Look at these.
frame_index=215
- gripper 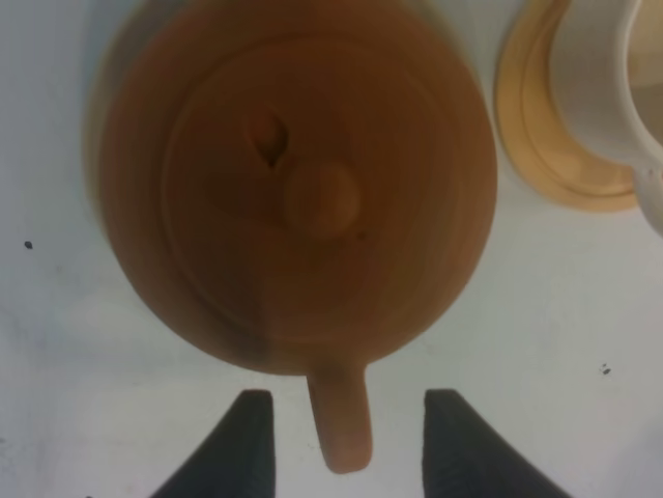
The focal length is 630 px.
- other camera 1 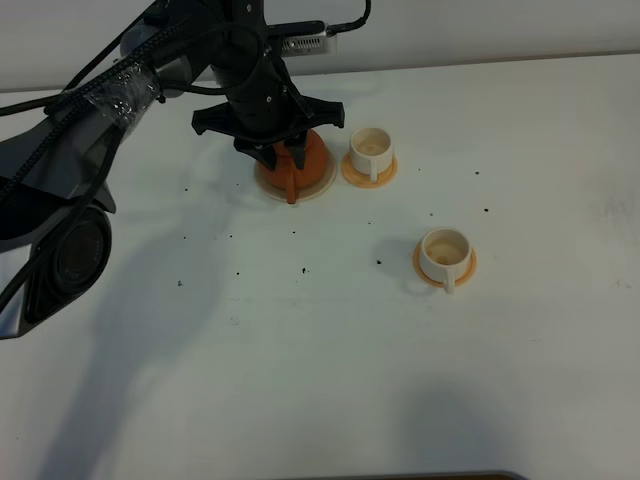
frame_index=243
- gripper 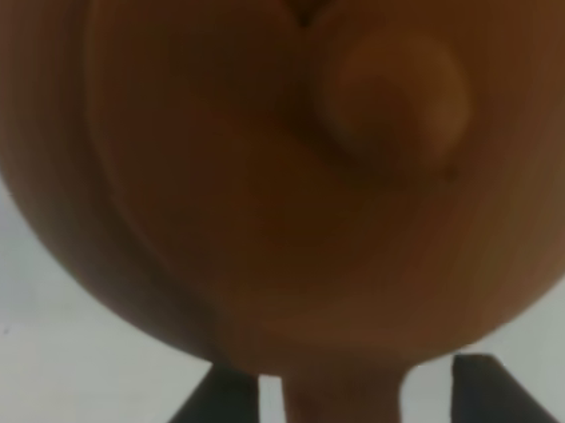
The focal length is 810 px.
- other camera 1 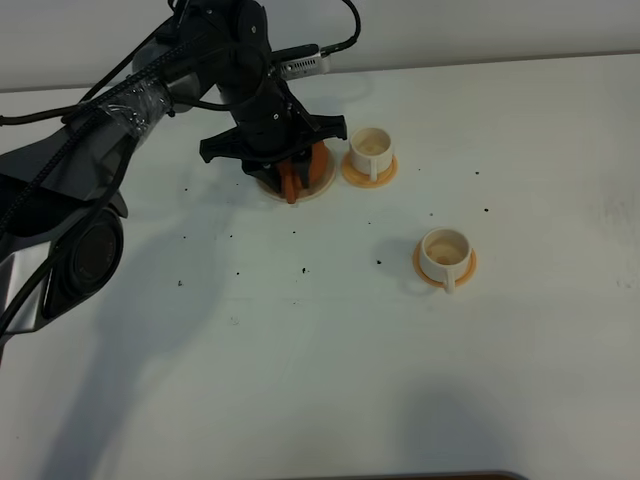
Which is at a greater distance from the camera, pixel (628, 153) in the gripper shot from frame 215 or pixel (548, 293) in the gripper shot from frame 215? pixel (548, 293) in the gripper shot from frame 215
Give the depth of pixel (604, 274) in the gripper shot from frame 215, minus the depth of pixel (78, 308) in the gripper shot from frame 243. 3.9 cm
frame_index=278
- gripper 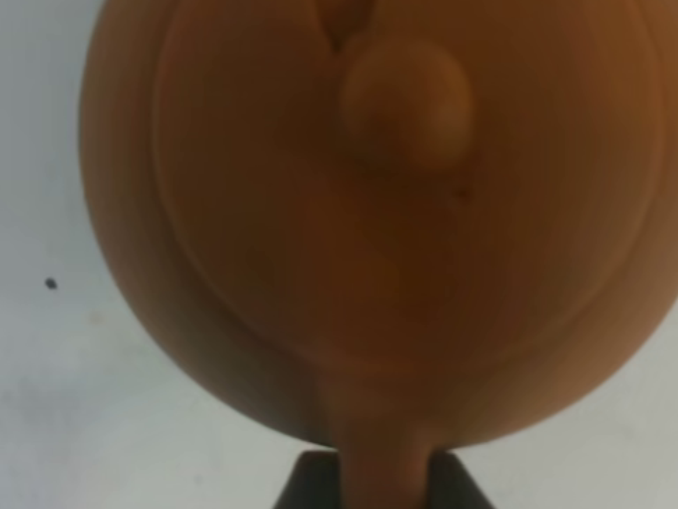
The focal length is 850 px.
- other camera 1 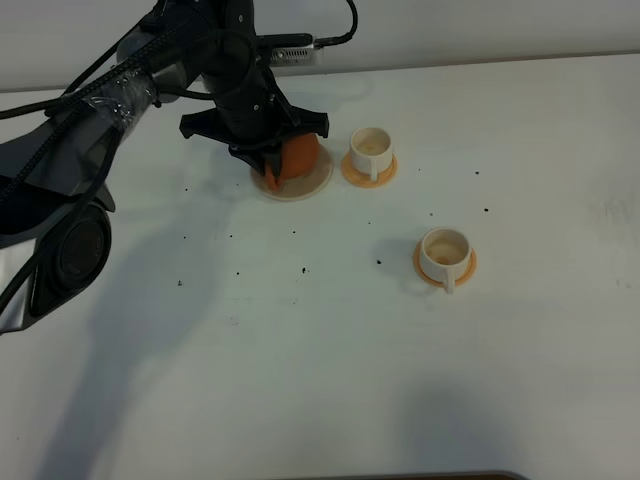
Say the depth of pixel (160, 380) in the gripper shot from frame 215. 21.6 cm
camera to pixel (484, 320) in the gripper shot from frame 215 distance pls 22.2 cm
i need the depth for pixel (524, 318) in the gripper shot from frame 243 19.4 cm
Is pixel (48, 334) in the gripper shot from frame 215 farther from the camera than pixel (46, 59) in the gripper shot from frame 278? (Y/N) Y
